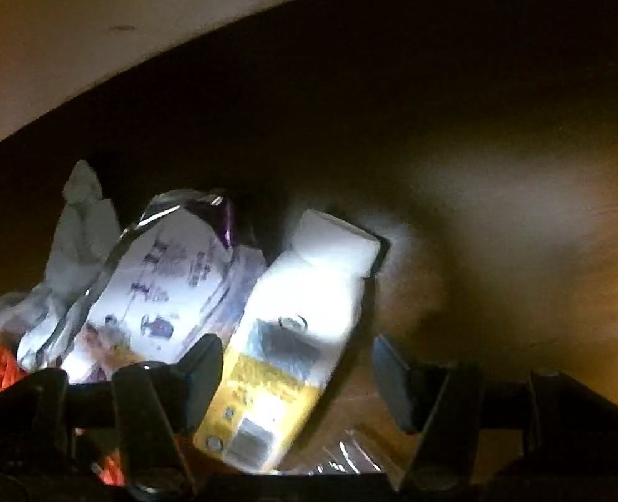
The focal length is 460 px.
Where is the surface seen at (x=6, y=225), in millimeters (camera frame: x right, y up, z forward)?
(-227, 17, 295)

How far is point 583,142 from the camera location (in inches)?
8.34

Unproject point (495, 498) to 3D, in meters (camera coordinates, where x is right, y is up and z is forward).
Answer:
(0.025, -0.033, 0.052)

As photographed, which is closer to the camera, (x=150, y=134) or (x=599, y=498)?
(x=599, y=498)

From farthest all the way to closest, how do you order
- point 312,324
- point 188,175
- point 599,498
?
point 188,175, point 312,324, point 599,498

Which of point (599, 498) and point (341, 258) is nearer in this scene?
point (599, 498)

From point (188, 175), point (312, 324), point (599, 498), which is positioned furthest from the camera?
point (188, 175)

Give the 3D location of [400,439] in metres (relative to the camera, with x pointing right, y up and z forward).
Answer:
(0.053, -0.109, 0.250)

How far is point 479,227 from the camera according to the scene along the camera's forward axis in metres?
0.229

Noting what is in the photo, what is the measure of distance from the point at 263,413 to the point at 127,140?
0.178 meters

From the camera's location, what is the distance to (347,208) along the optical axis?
9.54 inches

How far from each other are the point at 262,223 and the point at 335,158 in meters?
0.053

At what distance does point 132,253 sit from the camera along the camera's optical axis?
0.218 metres

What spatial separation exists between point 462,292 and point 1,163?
329 millimetres

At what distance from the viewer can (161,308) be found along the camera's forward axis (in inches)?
8.59

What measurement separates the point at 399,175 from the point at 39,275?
25.2 cm

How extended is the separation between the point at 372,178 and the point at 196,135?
0.103 m

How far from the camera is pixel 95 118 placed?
10.55 inches

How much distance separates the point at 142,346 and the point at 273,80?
157 millimetres

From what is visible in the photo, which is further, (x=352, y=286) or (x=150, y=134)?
(x=150, y=134)

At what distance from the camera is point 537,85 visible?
214 mm

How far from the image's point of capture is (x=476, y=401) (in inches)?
3.19

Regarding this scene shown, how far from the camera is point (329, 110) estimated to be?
23.8 cm
